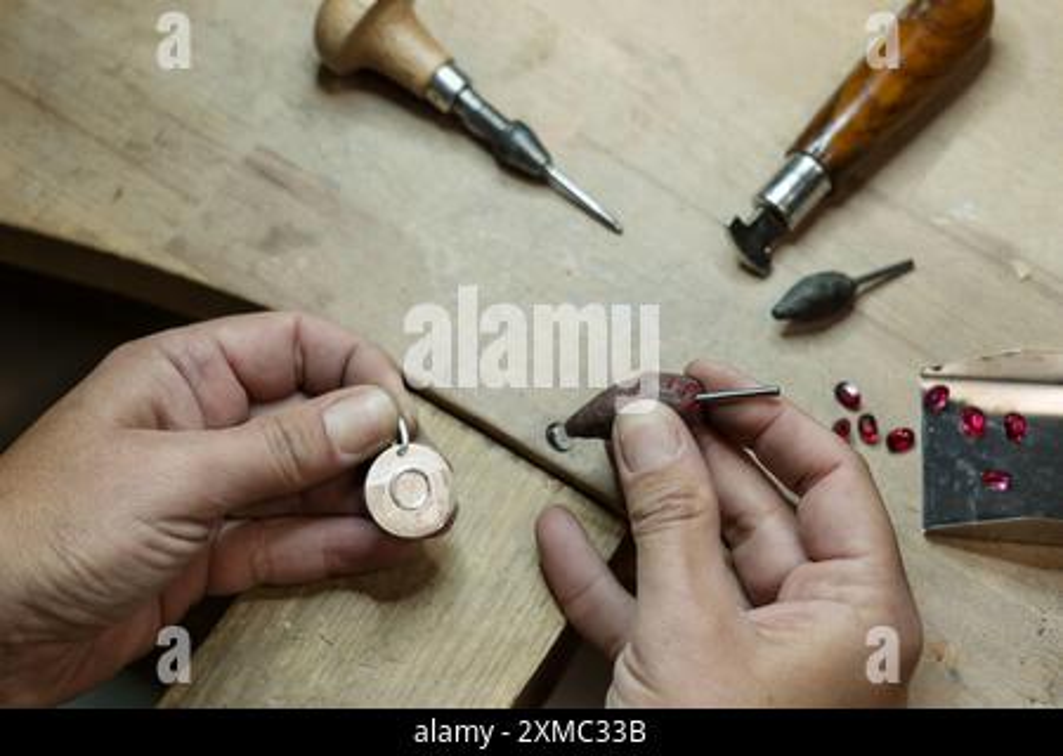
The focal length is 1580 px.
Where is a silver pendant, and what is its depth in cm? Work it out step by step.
Pixel: (412, 490)
Endpoints: (400, 421), (421, 539)
Span in pixels = sqrt((421 - 400)^2 + (539 - 421)^2) = 120 px
True span: about 3.2 cm
Distance = focal length * true span / span in pixels = 1580 * 3.2 / 120 = 42.1 cm
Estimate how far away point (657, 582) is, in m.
0.40
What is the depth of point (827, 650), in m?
0.41
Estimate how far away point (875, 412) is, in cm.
46.1
